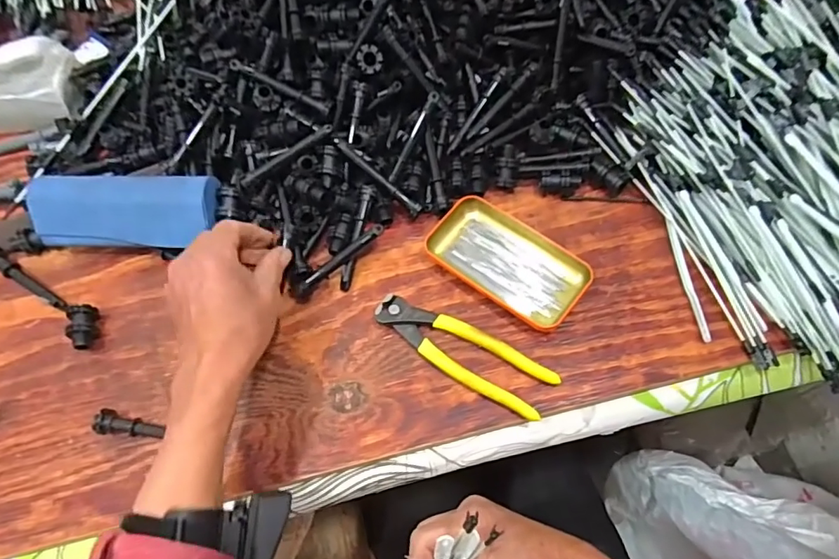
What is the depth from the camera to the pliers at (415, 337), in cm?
43.8
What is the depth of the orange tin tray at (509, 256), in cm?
46.2
